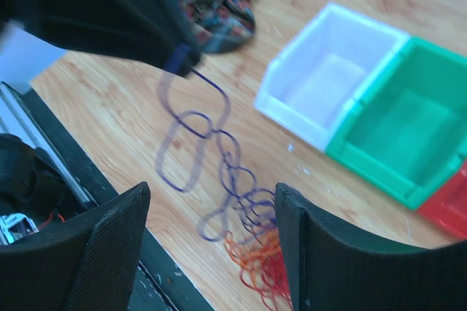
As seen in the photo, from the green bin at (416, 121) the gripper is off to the left.
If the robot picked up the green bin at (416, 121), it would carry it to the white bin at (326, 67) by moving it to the left in the frame.
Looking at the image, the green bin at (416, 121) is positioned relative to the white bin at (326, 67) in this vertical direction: down.
